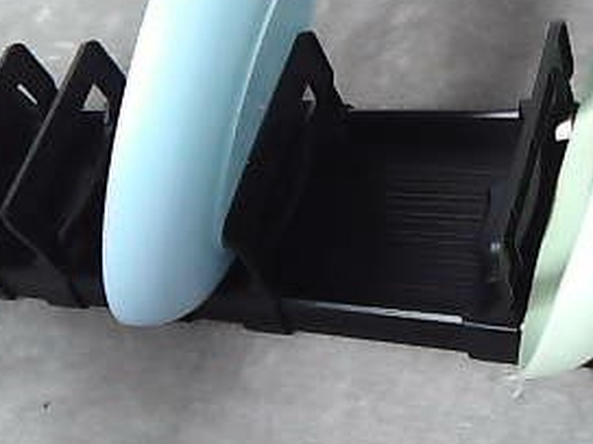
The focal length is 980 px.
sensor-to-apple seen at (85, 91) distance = Not in frame
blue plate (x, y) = (206, 122)
